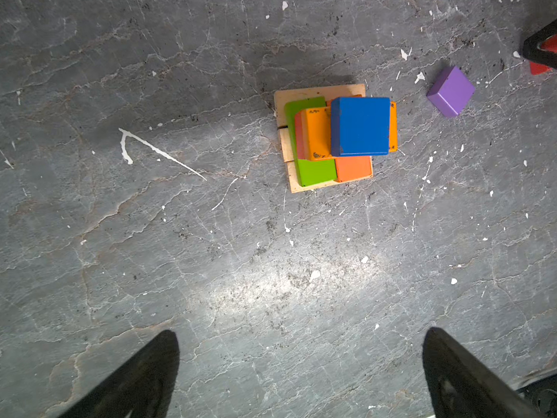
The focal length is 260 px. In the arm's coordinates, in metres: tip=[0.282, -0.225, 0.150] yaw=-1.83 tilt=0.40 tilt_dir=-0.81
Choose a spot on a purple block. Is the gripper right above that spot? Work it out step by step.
Purple block: pixel (451, 91)
Spot straight below the gripper: (264, 240)
Error right in the picture ≈ 0.166 m
Error up in the picture ≈ 0.123 m
Picture right, in the arm's axes = (cos(yaw), sin(yaw)) = (cos(-1.83), sin(-1.83)) = (-0.256, -0.967)
Picture up, in the arm's axes = (-sin(yaw), cos(yaw)) = (0.967, -0.256)
Move = error right · picture right + error up · picture up = 0.166 · (-0.256, -0.967) + 0.123 · (0.967, -0.256) = (0.076, -0.192) m
New position = tip + move = (0.282, -0.225) + (0.076, -0.192) = (0.358, -0.417) m
Length of the move = √(0.076² + (-0.192)²) = 0.206 m
Lined up (within 0.02 m)? 0.206 ≥ 0.02, so no
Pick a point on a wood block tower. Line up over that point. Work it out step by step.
Wood block tower: pixel (332, 137)
Spot straight below the gripper: (264, 240)
Error right in the picture ≈ 0.033 m
Error up in the picture ≈ 0.076 m
Picture right, in the arm's axes = (cos(yaw), sin(yaw)) = (cos(-1.83), sin(-1.83)) = (-0.256, -0.967)
Picture up, in the arm's axes = (-sin(yaw), cos(yaw)) = (0.967, -0.256)
Move = error right · picture right + error up · picture up = 0.033 · (-0.256, -0.967) + 0.076 · (0.967, -0.256) = (0.065, -0.051) m
New position = tip + move = (0.282, -0.225) + (0.065, -0.051) = (0.347, -0.276) m
Length of the move = √(0.065² + (-0.051)²) = 0.083 m
Lined up before the move (within 0.02 m)? 0.083 ≥ 0.02, so no
